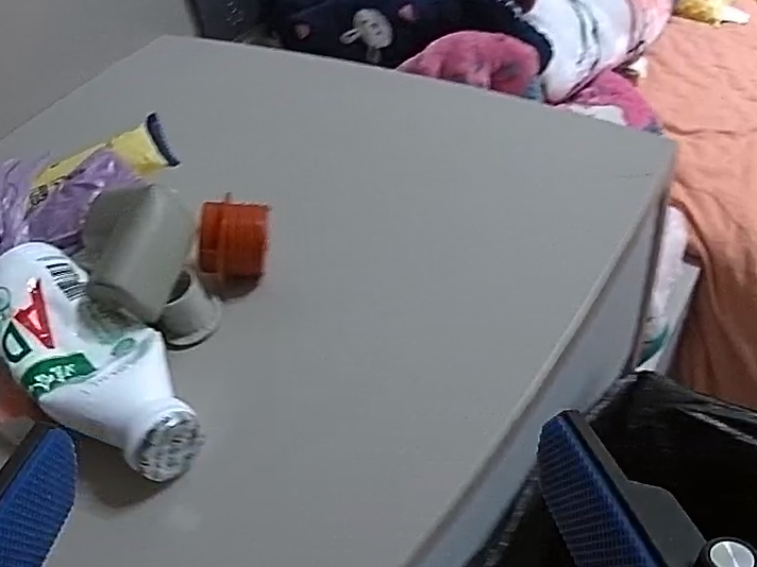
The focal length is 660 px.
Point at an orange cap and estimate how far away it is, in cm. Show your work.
Pixel: (229, 229)
Edges: (229, 278), (235, 203)
Size in the image = √((235 − 229)² + (278 − 203)²) = 75 px
Actual size ≈ 3.5 cm
Depth = focal length × actual size ÷ size in the image = 660 × 3.5 ÷ 75 = 30.8 cm
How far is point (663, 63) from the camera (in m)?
0.884
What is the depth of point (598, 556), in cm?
8.3
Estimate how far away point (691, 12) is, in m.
0.979
